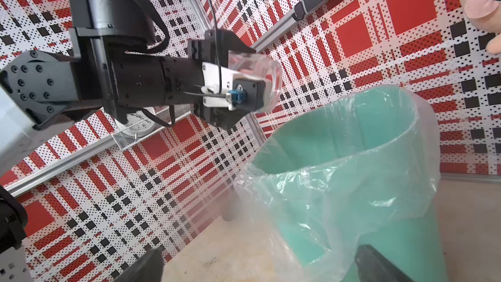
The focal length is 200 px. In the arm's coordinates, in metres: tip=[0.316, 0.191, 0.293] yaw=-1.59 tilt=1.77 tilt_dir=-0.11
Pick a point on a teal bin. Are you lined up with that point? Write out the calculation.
Teal bin: at (342, 176)
Spot straight below the gripper: below the image
Gap right in the image: about 0.069 m
Gap up in the image: about 0.085 m
Image right, in the arm's axes = (cos(yaw), sin(yaw)) = (cos(-1.59), sin(-1.59)) = (-0.019, -1.000)
Image up, in the arm's axes = (-sin(yaw), cos(yaw)) = (1.000, -0.019)
Move = gap right * image right + gap up * image up = 0.069 * (-0.019, -1.000) + 0.085 * (1.000, -0.019) = (0.084, -0.071) m
New position = tip + move = (0.316, 0.191) + (0.084, -0.071) = (0.400, 0.120) m
Distance to move = sqrt(0.084^2 + (-0.071)^2) = 0.110 m
Lined up (within 0.02 m)? 0.110 >= 0.02, so no
